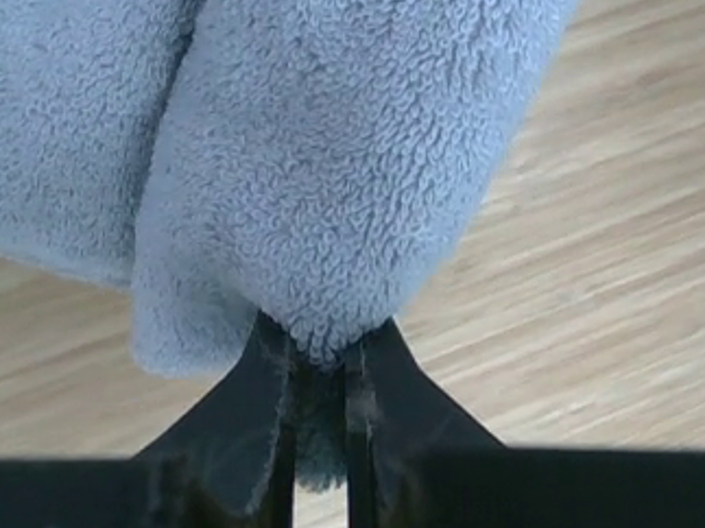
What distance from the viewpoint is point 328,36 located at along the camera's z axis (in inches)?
4.33

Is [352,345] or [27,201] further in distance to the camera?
[27,201]

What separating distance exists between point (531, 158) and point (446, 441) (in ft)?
0.39

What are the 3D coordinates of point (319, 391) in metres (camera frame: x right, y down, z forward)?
(-0.004, 0.016, 0.106)

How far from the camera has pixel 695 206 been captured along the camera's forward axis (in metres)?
0.21

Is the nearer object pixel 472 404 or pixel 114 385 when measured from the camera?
pixel 114 385

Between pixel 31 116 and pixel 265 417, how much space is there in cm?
8.3

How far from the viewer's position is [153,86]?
14.6 centimetres

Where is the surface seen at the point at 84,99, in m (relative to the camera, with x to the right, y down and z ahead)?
(-0.046, -0.028, 0.146)

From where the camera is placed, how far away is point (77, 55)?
144mm

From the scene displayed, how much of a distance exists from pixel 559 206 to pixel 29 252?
0.12 meters

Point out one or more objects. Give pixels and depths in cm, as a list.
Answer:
- light grey towel (306, 9): 11.0 cm

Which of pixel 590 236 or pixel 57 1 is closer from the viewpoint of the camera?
pixel 57 1

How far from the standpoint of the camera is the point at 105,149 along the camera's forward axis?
0.491ft

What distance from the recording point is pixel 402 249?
114 millimetres

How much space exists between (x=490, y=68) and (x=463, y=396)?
4.64 inches

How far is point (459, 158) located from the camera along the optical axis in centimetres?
11.2

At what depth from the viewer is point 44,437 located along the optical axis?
18.4 cm
